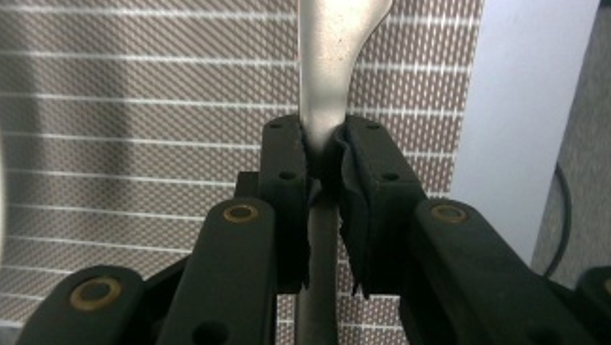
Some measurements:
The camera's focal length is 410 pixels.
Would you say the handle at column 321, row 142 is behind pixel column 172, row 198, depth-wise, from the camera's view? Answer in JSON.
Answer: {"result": false}
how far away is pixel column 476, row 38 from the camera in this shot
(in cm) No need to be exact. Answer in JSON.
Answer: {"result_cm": 12}
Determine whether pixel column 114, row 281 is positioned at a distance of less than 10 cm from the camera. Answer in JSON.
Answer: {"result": true}
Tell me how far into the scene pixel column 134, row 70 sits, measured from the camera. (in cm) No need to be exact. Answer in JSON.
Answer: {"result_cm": 12}
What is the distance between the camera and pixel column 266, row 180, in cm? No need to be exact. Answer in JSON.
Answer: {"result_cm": 8}
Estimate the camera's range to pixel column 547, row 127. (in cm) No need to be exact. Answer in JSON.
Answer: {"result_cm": 13}
